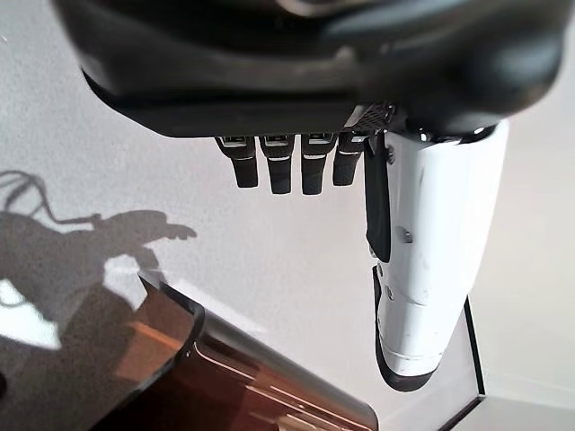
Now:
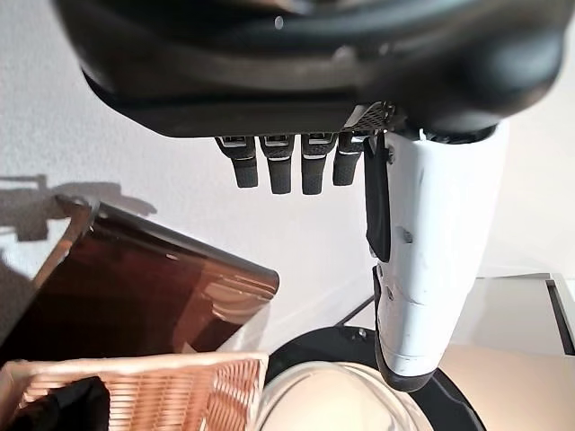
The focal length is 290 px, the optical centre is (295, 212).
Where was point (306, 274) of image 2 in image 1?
[371, 380]
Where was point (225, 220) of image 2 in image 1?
[289, 306]
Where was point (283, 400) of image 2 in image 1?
out of view
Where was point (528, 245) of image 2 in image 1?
out of view
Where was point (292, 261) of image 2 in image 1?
[355, 362]
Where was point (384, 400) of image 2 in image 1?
out of view
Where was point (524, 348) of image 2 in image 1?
out of view
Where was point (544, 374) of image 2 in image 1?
out of view
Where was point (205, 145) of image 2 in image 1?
[277, 224]
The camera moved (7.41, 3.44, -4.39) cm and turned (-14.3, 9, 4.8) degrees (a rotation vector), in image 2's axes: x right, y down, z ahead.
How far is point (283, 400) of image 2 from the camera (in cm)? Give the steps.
Match in image 1: out of view, so can't triangulate
Depth: about 39.8 cm
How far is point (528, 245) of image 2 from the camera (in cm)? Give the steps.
Match in image 1: out of view, so can't triangulate
Depth: about 144.3 cm
